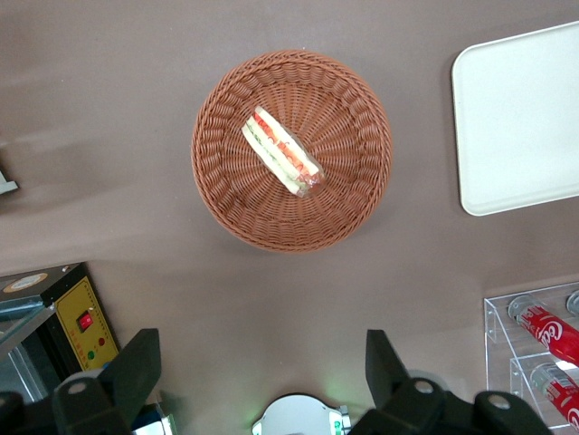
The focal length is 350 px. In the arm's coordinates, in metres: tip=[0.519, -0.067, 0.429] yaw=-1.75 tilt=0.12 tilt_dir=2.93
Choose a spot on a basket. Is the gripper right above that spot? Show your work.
Basket: at (308, 91)
Where the gripper would land: (283, 182)
Offset right in the image: about 0.040 m
Offset up in the image: about 0.137 m
Image right, in the arm's axes = (cos(yaw), sin(yaw)) = (cos(-1.75), sin(-1.75)) = (-0.178, -0.984)
Image up, in the arm's axes = (-sin(yaw), cos(yaw)) = (0.984, -0.178)
Move = offset right * image right + offset up * image up = 0.040 * (-0.178, -0.984) + 0.137 * (0.984, -0.178) = (0.128, -0.064) m
New position = tip + move = (0.519, -0.067) + (0.128, -0.064) = (0.647, -0.131) m
Distance to move = sqrt(0.128^2 + (-0.064)^2) = 0.143 m
Lined up (within 0.02 m)? 0.143 >= 0.02, so no
